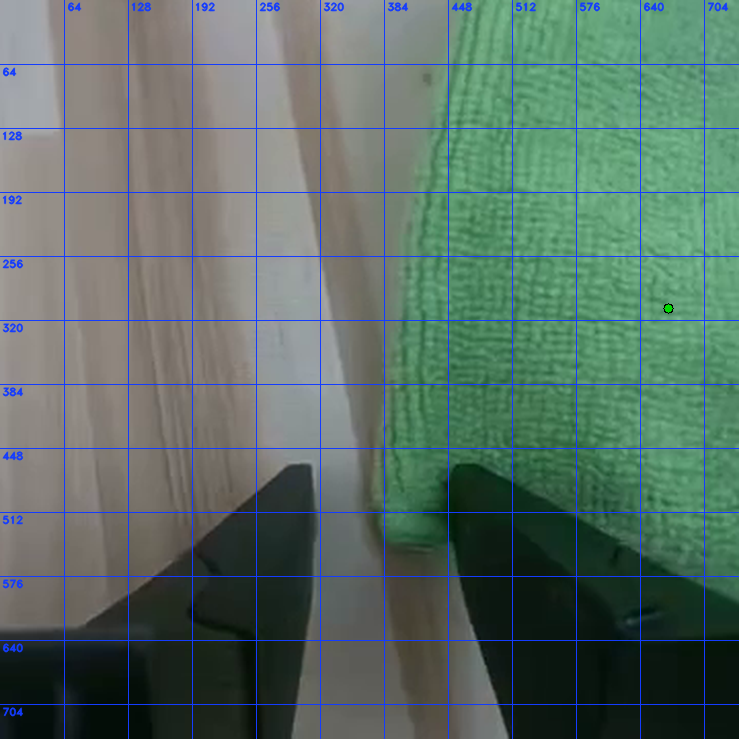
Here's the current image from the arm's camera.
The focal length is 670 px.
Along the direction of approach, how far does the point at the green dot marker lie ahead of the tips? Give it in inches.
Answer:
roughly 0.2 inches
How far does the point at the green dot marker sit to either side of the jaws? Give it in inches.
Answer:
1.7 inches right
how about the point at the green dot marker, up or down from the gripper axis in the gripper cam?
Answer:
up
